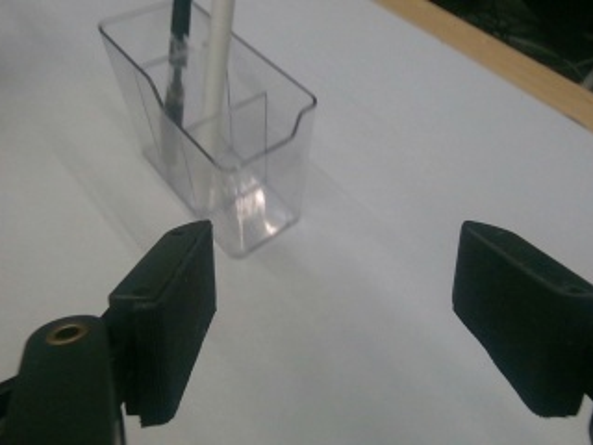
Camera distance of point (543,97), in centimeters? Maybe 42.5 centimeters.
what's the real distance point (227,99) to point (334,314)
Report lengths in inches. Looks like 6.1 inches.
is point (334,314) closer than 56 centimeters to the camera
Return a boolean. True
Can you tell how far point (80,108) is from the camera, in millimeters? It's 331 millimeters away.
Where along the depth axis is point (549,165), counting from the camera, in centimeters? About 34.1 centimeters from the camera.
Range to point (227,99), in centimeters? 26.5 centimeters from the camera.
